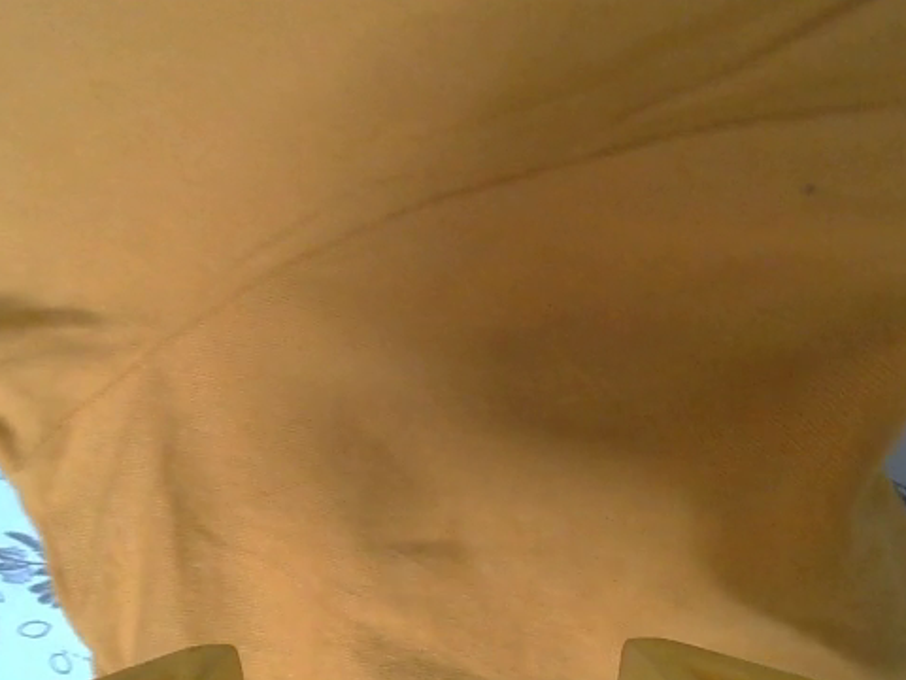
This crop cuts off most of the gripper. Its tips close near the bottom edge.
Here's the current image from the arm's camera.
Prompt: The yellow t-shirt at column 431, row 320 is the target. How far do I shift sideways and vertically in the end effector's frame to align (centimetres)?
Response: Move the gripper 0.1 cm right and 2.8 cm up.

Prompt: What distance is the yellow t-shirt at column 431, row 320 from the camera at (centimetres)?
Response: Somewhere near 13.1 cm.

